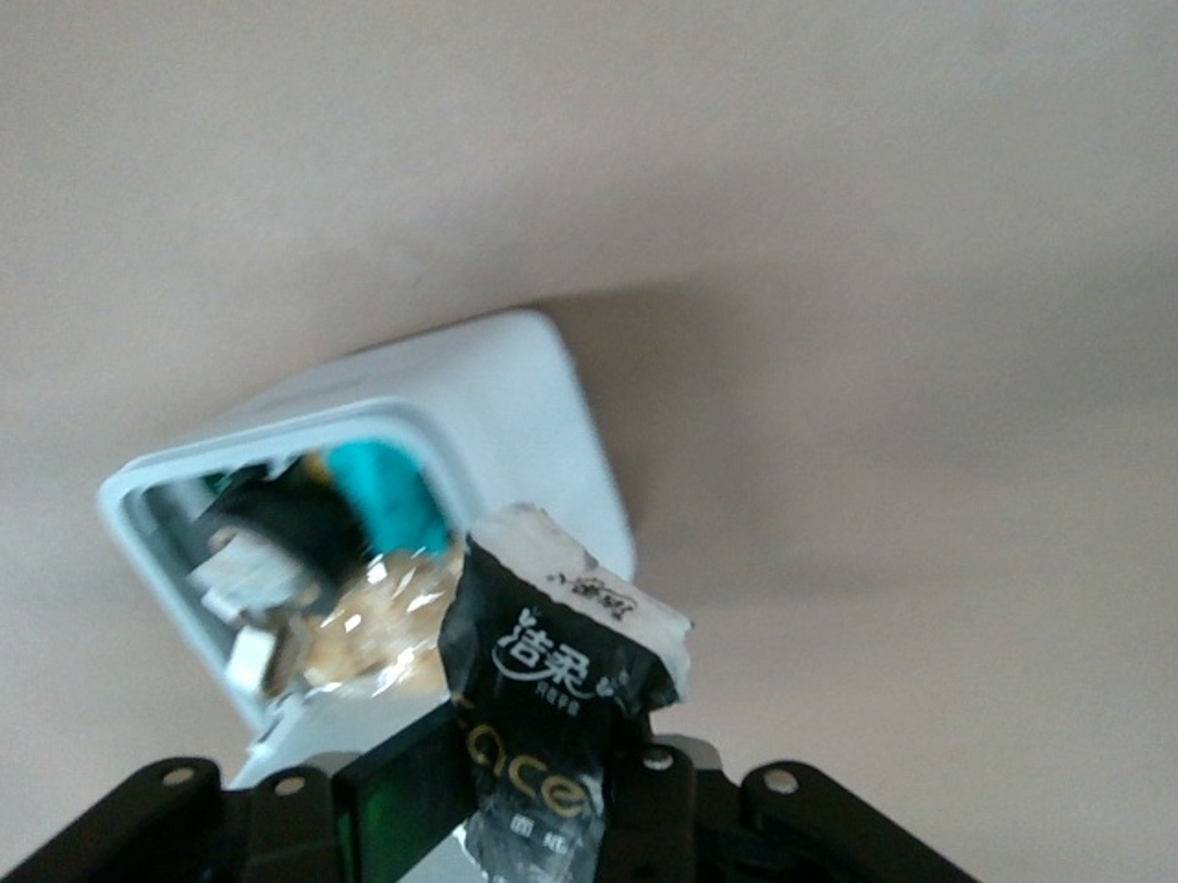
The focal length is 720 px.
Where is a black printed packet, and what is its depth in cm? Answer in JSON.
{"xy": [558, 653], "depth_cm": 12.7}
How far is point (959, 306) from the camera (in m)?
0.259
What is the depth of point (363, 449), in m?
0.219
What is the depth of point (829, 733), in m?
0.367
